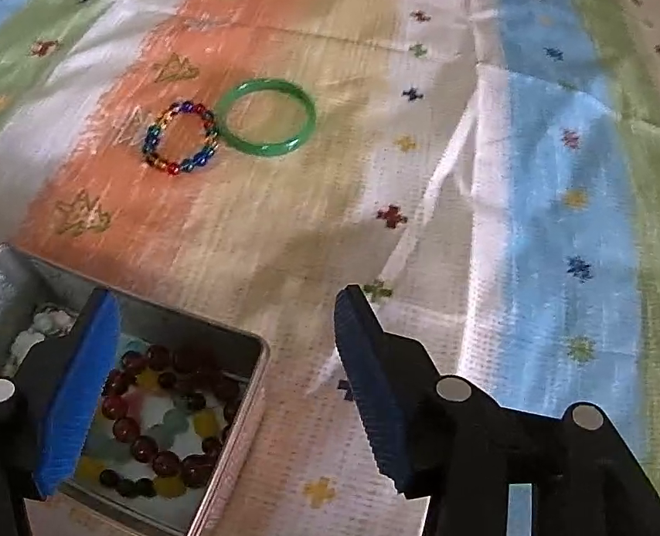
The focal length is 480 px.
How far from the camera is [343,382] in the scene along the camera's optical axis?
0.794ft

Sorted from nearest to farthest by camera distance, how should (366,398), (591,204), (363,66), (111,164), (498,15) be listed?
(366,398)
(111,164)
(591,204)
(363,66)
(498,15)

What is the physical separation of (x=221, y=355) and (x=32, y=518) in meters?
0.138

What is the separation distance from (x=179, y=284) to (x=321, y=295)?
80 mm

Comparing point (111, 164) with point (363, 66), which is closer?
point (111, 164)

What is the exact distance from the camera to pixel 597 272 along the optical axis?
0.972 ft

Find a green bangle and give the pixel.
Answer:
(267, 126)

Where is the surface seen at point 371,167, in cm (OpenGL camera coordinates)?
(2.9, 6.6, -31.5)

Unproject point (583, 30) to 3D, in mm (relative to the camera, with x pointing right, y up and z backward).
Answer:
(299, 243, -432)

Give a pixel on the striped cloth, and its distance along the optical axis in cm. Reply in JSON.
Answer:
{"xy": [583, 182], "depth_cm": 33.0}

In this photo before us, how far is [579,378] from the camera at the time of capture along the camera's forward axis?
261 millimetres

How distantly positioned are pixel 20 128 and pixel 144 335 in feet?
0.701

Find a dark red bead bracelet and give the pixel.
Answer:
[158, 421]

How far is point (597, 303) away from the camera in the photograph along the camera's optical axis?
285mm

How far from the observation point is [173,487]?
206 mm

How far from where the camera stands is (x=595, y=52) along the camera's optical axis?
413 millimetres

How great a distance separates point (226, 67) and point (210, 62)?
0.60 inches

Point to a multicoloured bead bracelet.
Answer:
(181, 136)

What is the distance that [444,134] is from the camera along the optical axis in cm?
33.3

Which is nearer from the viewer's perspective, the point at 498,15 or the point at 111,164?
the point at 111,164

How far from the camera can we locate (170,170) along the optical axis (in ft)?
0.965
